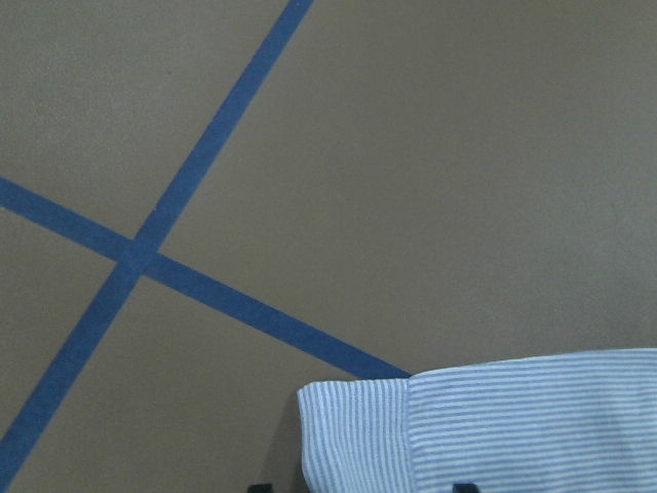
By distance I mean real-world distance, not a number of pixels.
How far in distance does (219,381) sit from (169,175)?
0.274 feet

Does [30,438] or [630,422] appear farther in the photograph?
[630,422]

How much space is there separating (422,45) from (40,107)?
0.578 feet

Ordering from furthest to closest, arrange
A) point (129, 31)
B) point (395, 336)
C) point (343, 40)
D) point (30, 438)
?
1. point (343, 40)
2. point (129, 31)
3. point (395, 336)
4. point (30, 438)

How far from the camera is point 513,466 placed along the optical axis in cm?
17.6

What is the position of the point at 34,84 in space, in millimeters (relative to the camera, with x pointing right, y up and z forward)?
(-119, 67, 193)

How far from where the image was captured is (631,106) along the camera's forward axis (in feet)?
0.845

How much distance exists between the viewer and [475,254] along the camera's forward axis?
20.8 cm

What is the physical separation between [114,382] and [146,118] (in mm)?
106

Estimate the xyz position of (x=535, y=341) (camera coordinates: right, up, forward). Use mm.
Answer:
(86, -39, 200)

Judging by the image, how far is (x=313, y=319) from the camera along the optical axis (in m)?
0.184

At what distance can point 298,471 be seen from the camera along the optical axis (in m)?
0.165

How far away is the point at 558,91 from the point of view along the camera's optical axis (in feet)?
0.818

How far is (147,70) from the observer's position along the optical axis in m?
0.205

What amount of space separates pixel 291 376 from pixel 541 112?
0.595 feet

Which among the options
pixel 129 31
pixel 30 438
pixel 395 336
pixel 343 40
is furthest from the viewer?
pixel 343 40

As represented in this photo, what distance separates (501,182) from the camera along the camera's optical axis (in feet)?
0.732

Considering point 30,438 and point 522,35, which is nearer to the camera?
point 30,438

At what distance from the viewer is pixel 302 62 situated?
223 millimetres

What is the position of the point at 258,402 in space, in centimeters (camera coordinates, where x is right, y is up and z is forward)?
(-2.5, -5.4, 17.0)

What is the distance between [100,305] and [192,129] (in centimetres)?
8.0

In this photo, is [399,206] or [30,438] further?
[399,206]

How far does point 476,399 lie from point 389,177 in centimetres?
9.9
